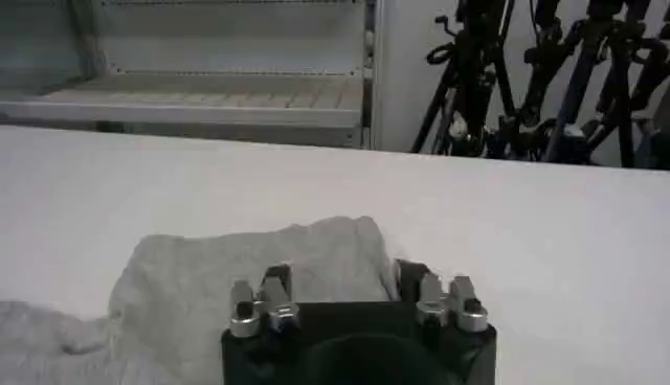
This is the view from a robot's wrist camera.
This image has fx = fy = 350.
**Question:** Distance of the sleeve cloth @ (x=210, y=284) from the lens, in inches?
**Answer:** 8.7 in

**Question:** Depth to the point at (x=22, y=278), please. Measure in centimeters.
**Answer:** 22.8 cm

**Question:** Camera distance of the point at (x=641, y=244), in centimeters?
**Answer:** 25.1 cm

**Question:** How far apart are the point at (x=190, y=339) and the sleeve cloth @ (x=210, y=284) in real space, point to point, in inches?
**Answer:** 1.7 in

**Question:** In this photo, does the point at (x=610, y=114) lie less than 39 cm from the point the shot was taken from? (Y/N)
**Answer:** N

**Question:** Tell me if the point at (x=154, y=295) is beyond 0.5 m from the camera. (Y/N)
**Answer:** N

